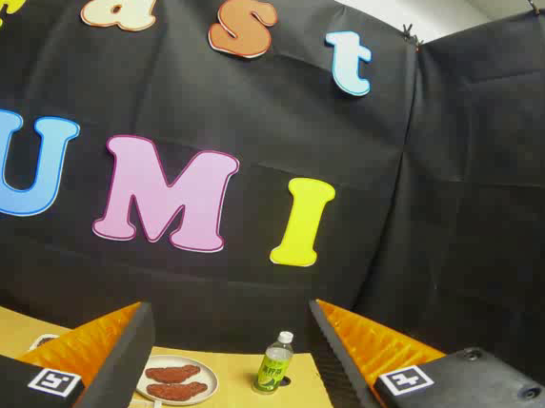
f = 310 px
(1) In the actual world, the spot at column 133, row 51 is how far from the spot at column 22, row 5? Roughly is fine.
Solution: Straight line: 0.47 metres.
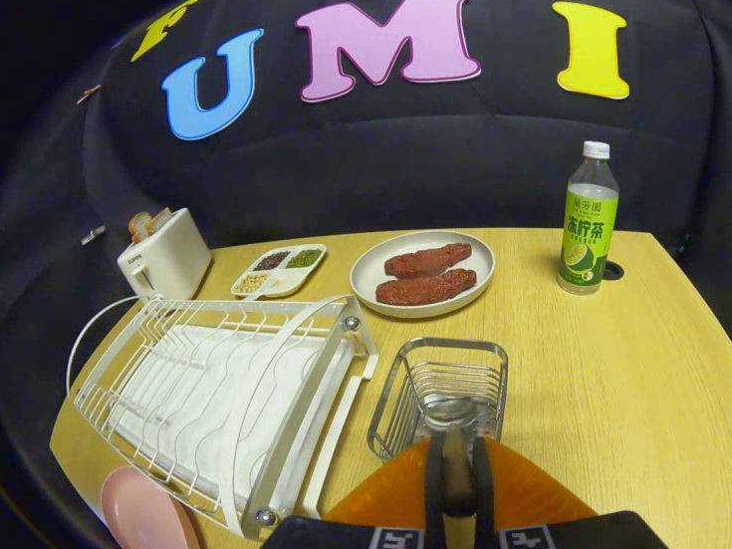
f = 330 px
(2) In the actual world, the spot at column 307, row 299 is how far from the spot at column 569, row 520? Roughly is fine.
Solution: Straight line: 0.45 metres.
